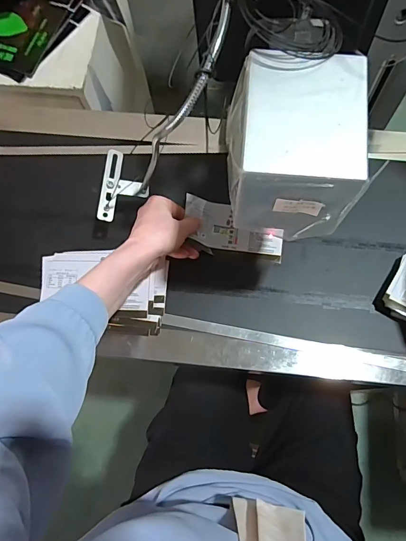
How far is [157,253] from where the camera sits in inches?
18.01

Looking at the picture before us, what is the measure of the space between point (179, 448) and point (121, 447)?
22.55 inches

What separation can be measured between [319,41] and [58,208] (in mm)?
456

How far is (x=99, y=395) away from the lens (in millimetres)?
1098

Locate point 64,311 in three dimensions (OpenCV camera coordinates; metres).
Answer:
(-0.141, 0.045, 0.375)

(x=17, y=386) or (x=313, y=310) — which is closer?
(x=17, y=386)

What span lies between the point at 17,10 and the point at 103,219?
0.686 m

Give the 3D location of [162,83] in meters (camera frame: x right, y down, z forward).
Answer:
(-0.129, -0.587, 1.266)

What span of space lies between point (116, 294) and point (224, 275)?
0.539 ft

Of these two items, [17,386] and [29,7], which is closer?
[17,386]

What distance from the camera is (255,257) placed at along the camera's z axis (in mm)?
537

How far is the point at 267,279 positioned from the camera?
0.527 m

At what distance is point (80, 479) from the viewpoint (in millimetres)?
1009

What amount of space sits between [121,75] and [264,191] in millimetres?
901

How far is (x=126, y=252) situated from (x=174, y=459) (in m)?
0.381

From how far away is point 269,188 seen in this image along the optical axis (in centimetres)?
30.0

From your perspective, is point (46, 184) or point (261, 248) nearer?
point (261, 248)

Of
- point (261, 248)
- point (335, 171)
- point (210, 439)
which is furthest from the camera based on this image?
point (210, 439)

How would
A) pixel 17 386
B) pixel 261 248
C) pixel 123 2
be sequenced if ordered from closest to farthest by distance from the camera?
1. pixel 17 386
2. pixel 261 248
3. pixel 123 2

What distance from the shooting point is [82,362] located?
38.4 cm

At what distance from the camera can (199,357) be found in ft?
1.622

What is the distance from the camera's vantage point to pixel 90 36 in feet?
2.842

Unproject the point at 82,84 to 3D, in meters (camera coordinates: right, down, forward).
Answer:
(-0.255, -0.386, 0.844)
